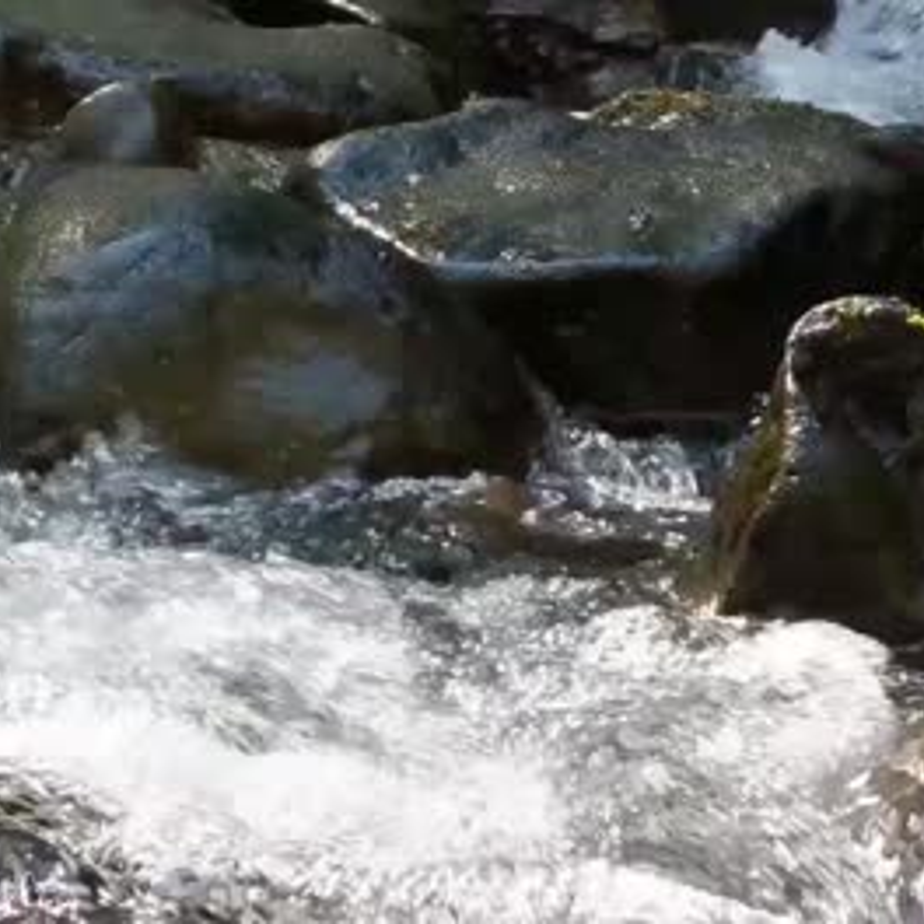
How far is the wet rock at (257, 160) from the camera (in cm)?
752.7
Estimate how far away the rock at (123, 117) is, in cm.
701.2
